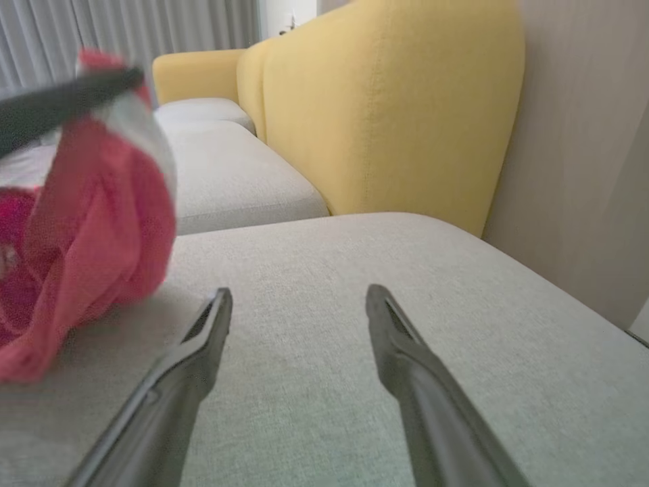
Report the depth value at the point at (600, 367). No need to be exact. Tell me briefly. Around 25 cm.
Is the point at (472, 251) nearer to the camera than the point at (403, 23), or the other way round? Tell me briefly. Should be the point at (472, 251).
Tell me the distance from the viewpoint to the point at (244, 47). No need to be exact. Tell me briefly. The camera is 324 cm from the point at (244, 47).
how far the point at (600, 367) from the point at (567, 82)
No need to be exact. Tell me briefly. That's roughly 50 cm.
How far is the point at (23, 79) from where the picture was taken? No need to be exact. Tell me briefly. It's about 271 cm away.
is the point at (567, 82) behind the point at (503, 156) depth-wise no
